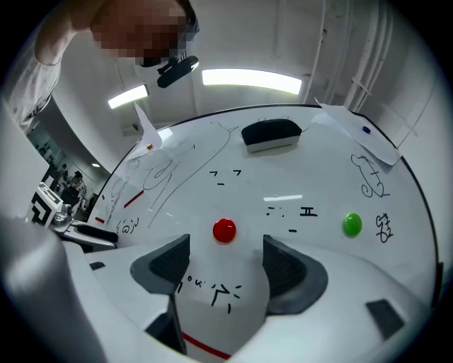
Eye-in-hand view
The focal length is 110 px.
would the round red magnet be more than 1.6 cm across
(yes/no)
Yes
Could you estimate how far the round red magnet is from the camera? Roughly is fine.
Around 13 cm
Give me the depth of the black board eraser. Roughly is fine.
Around 18 cm
